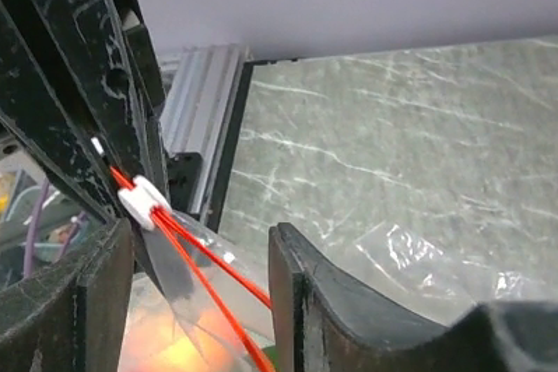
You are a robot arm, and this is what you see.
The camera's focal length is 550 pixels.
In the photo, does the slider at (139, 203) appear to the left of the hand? Yes.
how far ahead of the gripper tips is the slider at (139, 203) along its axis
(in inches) 0.7 in.
